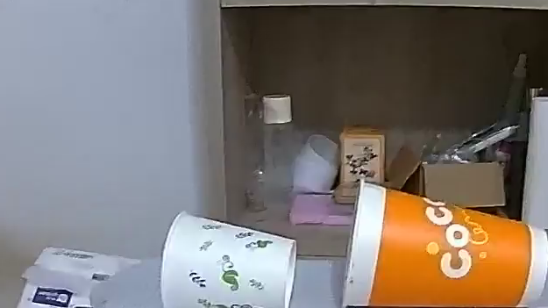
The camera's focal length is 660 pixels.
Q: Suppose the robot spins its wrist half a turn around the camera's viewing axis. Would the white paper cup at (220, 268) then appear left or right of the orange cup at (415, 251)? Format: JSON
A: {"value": "right"}
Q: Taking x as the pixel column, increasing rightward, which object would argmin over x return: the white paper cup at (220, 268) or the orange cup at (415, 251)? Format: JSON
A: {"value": "the white paper cup"}
